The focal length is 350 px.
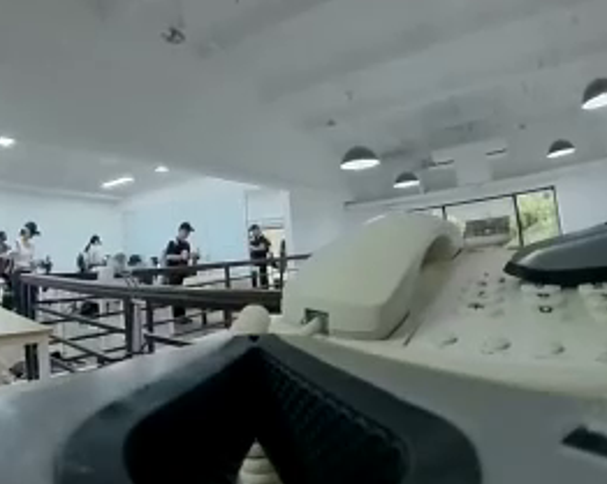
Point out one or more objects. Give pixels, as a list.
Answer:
- telephone (520, 306)

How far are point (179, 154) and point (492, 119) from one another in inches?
237.00

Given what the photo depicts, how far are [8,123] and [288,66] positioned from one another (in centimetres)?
370.5

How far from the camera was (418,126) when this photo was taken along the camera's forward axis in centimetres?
655.3

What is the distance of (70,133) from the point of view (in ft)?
8.95

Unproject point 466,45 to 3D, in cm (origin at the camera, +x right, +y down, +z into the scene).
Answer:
(235.8, -258.9, 419.8)

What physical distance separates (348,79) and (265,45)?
1494 mm

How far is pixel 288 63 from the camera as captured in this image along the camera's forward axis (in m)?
4.51

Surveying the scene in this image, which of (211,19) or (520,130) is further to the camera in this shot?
(520,130)

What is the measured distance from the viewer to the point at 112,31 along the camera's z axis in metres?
2.89

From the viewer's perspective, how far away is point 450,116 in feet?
20.60

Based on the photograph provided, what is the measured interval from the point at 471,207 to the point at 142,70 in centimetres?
631.9

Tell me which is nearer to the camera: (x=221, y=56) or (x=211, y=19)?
(x=211, y=19)

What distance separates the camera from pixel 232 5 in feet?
10.32

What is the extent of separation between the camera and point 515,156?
658.4 centimetres

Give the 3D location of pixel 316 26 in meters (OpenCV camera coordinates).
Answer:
(0.228, -2.598, 3.747)

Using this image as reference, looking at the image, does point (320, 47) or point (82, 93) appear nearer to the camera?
point (82, 93)

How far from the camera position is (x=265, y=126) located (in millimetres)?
5338
